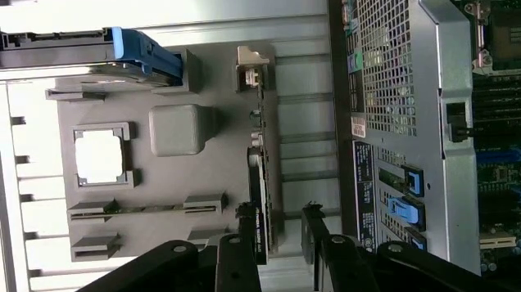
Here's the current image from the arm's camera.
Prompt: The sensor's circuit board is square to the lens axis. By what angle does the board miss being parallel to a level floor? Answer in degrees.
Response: 7°

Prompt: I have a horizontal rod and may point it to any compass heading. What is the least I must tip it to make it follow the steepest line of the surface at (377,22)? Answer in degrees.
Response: 87°

